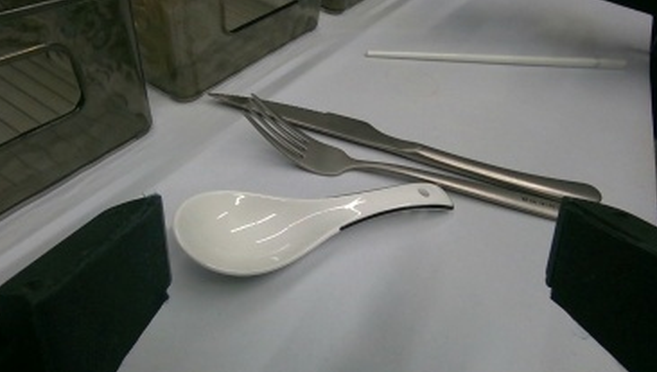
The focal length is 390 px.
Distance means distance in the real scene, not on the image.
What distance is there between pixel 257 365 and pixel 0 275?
10.3cm

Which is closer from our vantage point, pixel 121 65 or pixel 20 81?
pixel 121 65

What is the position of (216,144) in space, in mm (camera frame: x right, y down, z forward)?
(-61, -22, 208)

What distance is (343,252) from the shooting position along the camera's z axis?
0.174 meters

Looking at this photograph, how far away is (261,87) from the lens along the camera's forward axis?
25.0 centimetres

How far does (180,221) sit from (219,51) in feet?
0.407

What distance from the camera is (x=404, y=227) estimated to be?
18.8 centimetres

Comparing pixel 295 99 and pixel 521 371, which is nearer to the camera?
pixel 521 371

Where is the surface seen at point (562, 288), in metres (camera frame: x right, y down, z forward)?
(0.050, 0.022, 0.084)

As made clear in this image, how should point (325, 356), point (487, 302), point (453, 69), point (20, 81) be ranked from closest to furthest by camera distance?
1. point (325, 356)
2. point (487, 302)
3. point (20, 81)
4. point (453, 69)

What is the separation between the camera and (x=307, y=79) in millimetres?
264

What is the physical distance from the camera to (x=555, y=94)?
303 mm

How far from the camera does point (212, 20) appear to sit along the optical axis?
0.691 ft

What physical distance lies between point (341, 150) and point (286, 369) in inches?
4.76

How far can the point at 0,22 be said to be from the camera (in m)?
0.125

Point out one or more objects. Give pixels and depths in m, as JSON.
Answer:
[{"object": "metal fork", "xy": [320, 151], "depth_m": 0.212}, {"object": "white ceramic spoon", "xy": [284, 229], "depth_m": 0.175}]

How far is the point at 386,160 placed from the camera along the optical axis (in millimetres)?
219

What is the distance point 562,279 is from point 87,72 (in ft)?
0.597
